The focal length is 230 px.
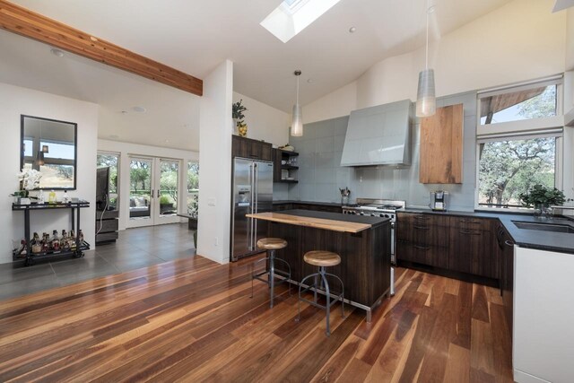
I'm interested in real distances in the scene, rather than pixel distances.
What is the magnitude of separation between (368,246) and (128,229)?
7.02m

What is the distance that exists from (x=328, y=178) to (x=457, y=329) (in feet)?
11.7

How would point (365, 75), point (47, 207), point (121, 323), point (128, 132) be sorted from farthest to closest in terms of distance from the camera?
point (128, 132) > point (365, 75) > point (47, 207) > point (121, 323)

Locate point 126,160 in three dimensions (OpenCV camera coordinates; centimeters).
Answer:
(-461, -90, 675)

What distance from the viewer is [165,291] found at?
274 centimetres

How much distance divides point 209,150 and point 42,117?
9.31ft

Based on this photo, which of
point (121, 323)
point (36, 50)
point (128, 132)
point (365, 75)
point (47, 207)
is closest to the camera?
point (121, 323)

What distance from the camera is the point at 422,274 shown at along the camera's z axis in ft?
11.5

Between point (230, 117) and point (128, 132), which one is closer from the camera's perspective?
point (230, 117)

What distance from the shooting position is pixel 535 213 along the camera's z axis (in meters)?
2.99

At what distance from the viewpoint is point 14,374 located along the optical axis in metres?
1.54

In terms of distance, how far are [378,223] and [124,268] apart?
3602 mm

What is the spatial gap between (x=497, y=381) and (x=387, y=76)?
172 inches

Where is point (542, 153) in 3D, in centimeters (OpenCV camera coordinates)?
(362, -53, 333)

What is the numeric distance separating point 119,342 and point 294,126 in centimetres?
282

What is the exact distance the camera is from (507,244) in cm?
202

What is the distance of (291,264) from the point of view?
2.89m

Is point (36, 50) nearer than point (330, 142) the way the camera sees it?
Yes

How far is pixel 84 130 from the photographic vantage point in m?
4.38

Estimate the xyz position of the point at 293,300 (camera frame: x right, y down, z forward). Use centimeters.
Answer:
(7, 121, 259)

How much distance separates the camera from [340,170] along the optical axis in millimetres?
5074

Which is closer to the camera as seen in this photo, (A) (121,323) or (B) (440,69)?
(A) (121,323)

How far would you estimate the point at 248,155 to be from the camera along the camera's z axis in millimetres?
4129
